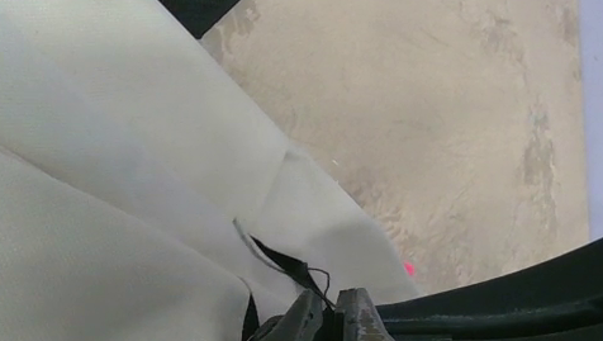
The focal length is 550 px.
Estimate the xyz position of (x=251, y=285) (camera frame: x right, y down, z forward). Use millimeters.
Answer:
(-17, 40, 191)

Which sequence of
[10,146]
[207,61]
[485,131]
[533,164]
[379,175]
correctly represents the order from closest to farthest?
[10,146] → [207,61] → [379,175] → [485,131] → [533,164]

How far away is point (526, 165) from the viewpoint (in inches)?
20.70

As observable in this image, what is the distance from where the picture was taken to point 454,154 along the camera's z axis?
0.432 metres

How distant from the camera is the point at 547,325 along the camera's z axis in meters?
0.135

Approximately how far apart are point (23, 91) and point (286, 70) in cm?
17.7

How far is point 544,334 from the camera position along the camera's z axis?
5.31 inches

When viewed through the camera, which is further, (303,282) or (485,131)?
(485,131)

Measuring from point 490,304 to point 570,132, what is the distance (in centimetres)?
54.5

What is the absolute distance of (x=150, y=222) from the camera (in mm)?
170

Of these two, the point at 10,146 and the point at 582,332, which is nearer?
the point at 582,332

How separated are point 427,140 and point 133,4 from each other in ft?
0.870

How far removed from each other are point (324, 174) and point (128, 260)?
0.117 meters

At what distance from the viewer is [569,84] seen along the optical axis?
61.0 cm

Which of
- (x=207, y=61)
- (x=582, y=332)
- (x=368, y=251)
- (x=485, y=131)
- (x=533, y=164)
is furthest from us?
(x=533, y=164)

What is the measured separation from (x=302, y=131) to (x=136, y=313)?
0.592 ft

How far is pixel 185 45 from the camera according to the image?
20.3 centimetres

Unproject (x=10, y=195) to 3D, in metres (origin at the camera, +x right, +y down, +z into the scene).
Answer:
(-0.068, 0.006, 0.137)

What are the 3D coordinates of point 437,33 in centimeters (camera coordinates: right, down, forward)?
(10.7, -10.6, 42.2)

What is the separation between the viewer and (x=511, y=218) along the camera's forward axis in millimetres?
499

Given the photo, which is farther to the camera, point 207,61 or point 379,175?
point 379,175

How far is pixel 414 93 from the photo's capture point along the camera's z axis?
397 millimetres
